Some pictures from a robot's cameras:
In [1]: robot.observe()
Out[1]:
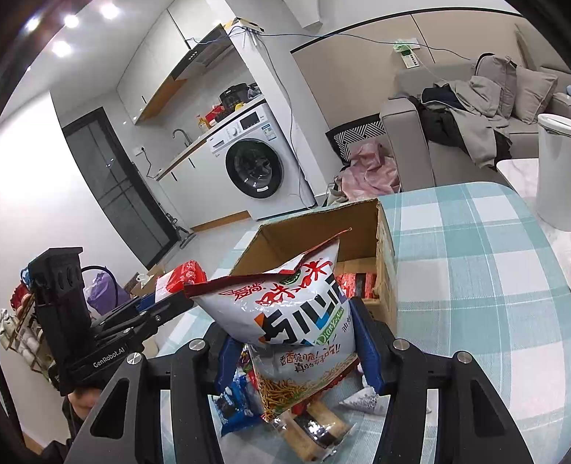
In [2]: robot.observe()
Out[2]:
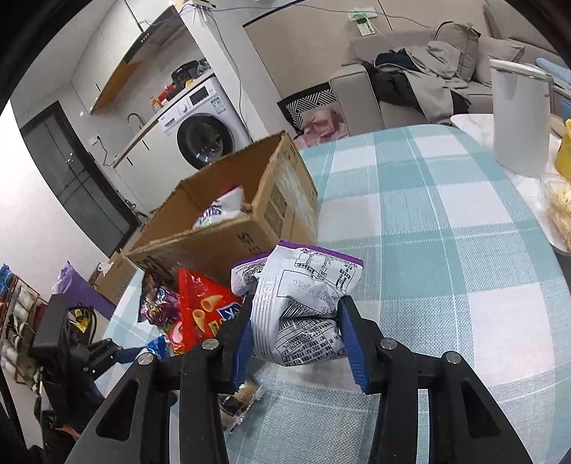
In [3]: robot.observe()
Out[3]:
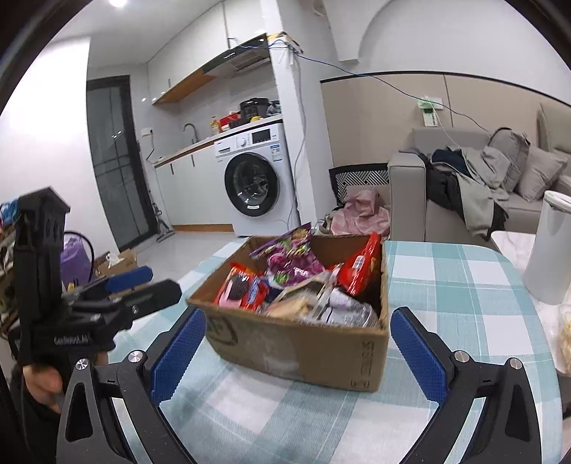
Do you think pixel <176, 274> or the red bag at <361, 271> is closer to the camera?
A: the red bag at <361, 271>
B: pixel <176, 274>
A
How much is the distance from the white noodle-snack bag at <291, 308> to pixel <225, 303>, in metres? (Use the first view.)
0.024 m.
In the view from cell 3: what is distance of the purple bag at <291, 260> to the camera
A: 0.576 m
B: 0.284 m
B
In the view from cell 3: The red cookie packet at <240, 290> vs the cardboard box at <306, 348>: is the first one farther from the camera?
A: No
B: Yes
B
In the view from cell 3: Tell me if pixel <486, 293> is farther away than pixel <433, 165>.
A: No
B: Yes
A
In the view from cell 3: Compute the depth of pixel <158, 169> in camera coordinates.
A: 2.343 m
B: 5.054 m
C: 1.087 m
A
